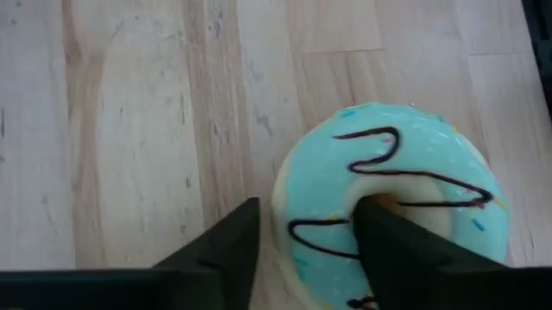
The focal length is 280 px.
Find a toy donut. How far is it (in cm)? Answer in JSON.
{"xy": [384, 151], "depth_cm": 9.2}
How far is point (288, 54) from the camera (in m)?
0.122
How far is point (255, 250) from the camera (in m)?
0.093
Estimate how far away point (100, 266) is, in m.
0.101
